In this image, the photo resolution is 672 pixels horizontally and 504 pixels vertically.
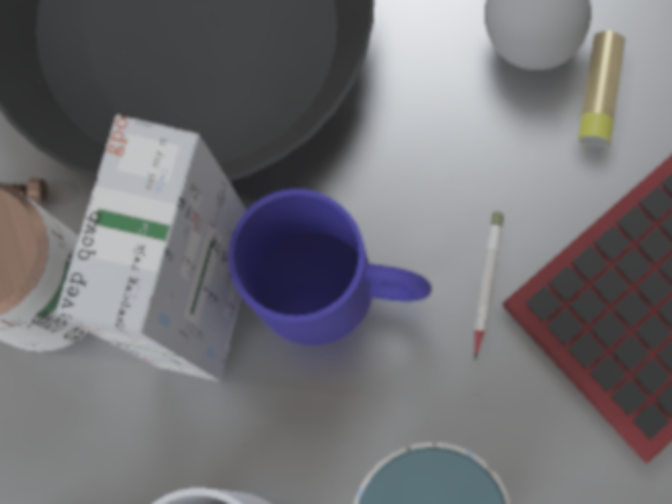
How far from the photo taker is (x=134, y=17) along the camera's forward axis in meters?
0.719

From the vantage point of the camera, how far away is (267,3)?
0.714 meters

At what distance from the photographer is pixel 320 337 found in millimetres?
636

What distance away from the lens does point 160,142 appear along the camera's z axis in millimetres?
512

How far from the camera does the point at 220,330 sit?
2.083 feet

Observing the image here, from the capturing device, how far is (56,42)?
0.719 m

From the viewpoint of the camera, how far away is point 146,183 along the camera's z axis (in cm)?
50.8
